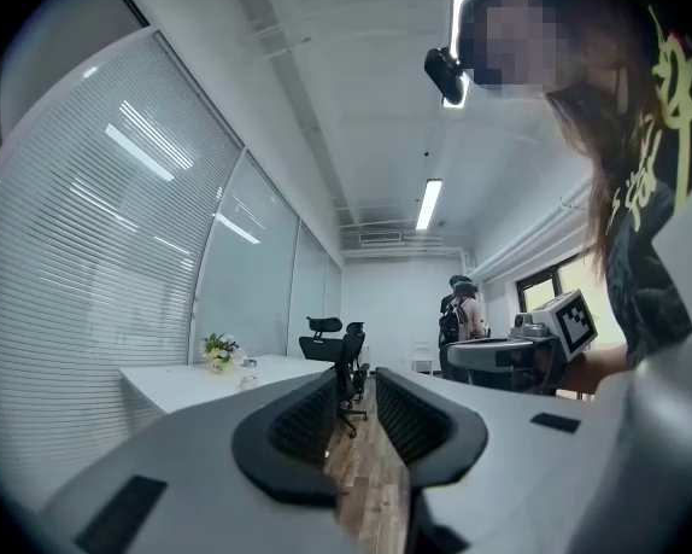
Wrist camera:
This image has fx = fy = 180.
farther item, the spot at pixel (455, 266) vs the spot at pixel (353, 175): The spot at pixel (455, 266).
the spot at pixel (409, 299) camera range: 3.86 meters.
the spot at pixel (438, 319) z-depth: 3.63 meters.
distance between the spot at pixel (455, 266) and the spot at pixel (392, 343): 2.32 meters.
